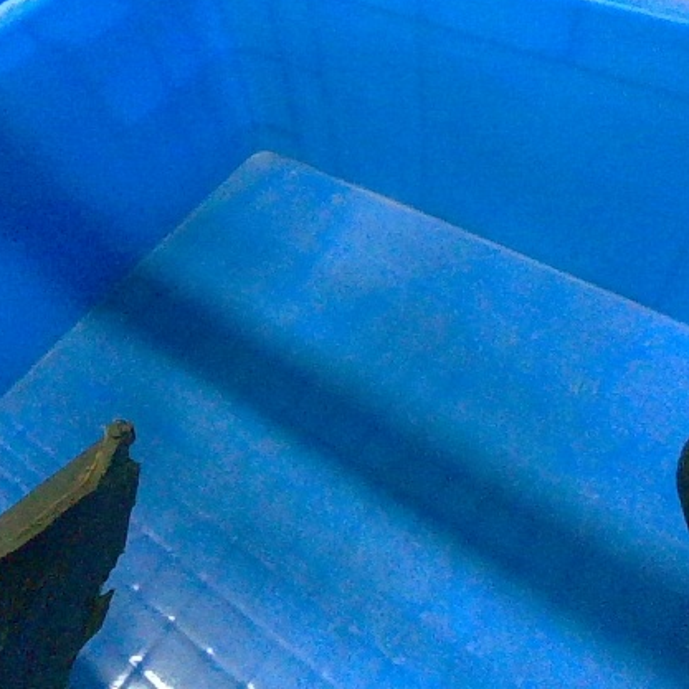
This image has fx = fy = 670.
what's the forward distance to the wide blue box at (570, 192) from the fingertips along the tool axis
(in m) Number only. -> 0.219
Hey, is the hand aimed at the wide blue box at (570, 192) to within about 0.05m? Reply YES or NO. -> NO
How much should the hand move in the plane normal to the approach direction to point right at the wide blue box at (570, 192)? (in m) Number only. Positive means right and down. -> [0.094, 0.036]
